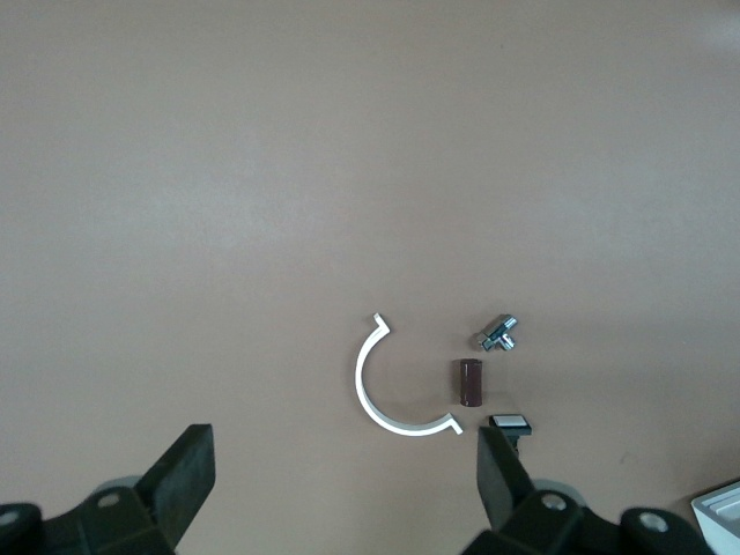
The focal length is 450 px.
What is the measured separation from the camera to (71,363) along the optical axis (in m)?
0.628

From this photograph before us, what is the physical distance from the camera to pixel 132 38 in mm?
602

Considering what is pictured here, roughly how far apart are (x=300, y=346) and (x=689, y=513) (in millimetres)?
613

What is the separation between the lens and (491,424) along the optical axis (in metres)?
0.624

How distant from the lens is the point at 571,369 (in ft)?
2.073

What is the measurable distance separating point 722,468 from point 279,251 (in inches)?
27.78

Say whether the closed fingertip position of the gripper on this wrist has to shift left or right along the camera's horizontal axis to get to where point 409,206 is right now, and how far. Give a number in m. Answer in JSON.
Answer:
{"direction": "right", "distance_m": 0.060}

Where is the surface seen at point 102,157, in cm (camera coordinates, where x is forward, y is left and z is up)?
(61.1, 37.3, 17.2)

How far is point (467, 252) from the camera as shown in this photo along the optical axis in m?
0.622

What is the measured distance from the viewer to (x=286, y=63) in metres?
0.606

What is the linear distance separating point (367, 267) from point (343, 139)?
0.178 m

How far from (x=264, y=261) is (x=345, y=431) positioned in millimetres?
265

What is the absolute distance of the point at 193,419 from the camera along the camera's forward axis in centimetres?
63.3

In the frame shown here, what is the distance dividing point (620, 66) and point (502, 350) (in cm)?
42.3

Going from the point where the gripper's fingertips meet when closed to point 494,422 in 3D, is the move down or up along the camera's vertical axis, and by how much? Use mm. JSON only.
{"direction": "down", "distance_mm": 132}

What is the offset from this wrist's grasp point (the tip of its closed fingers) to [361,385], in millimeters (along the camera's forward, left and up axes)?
(447, 6, -78)

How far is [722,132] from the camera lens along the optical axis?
2.014ft

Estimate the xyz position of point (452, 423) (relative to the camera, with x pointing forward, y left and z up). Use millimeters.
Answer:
(613, -108, -194)

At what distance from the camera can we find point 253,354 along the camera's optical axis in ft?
2.062

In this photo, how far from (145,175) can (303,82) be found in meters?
0.252

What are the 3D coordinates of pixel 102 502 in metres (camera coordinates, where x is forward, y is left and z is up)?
(0.103, 0.063, -0.051)

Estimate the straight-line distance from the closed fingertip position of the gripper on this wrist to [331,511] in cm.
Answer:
54.9
